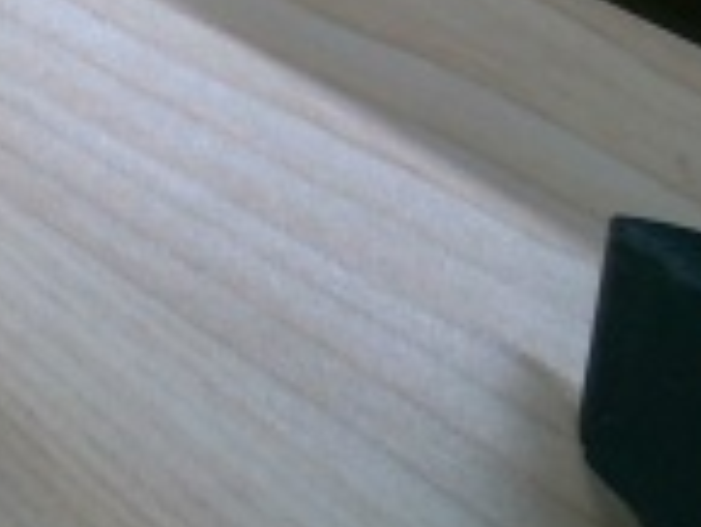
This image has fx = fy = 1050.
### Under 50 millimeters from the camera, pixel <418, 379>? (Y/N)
N

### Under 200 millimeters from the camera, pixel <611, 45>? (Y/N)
Y

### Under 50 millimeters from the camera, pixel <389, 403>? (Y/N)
N

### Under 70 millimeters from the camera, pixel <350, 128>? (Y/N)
N

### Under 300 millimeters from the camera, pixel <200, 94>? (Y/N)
Y

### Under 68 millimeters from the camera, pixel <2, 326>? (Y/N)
N

